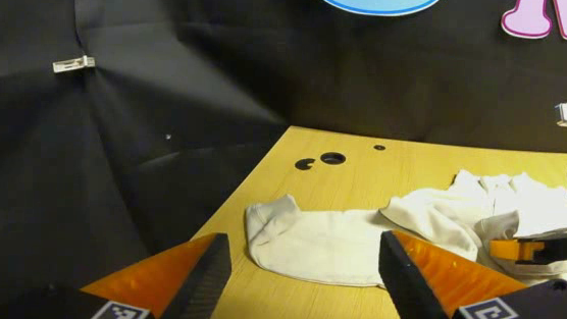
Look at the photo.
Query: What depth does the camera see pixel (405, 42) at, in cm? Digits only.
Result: 55.9
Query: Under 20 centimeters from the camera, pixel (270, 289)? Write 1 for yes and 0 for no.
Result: 0
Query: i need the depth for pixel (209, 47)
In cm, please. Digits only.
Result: 67.1
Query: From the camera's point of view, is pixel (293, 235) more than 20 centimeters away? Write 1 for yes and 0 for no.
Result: 1
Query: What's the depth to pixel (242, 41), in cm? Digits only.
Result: 64.7
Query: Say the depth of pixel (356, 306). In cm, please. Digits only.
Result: 35.1
